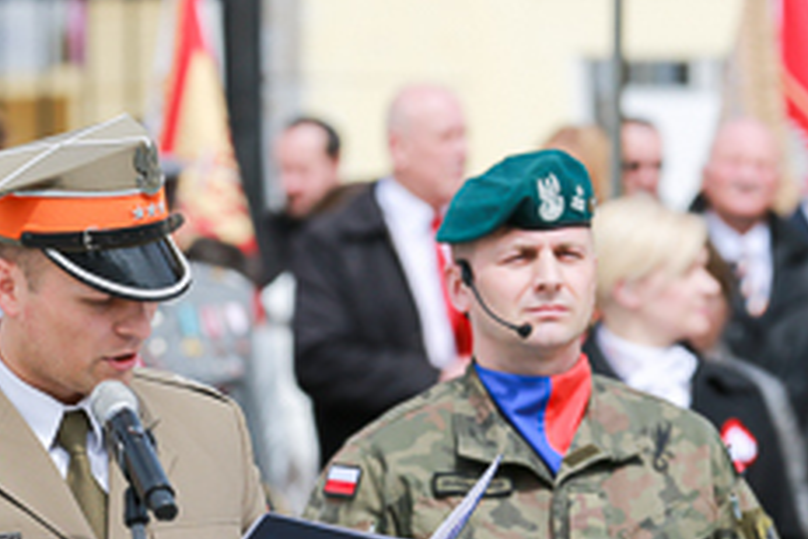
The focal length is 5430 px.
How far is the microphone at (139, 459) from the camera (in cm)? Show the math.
Edge pixels: (104, 381), (164, 521)
True size parallel to the image plane ≈ 17.9 cm
Apparent size = √((164 − 104)² + (521 − 381)²) = 152 px
Distance = focal length × true size / apparent size = 5430 × 17.9 / 152 = 639.5 cm
